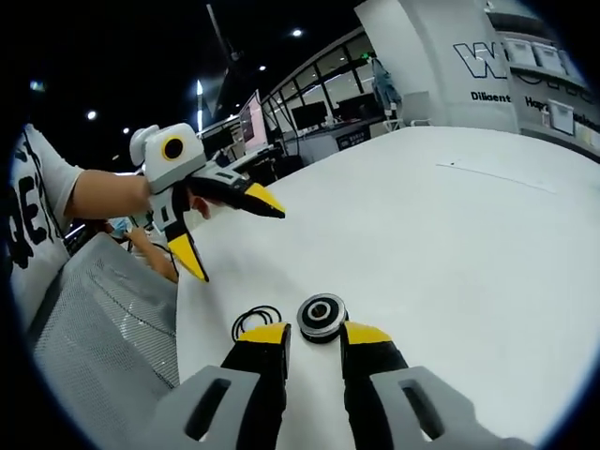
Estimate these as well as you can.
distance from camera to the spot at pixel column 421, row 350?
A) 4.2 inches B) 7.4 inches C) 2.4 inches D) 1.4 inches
A
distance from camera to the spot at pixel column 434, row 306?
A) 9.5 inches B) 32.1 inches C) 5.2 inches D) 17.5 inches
C
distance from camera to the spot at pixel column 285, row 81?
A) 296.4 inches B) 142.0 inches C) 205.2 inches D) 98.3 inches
B
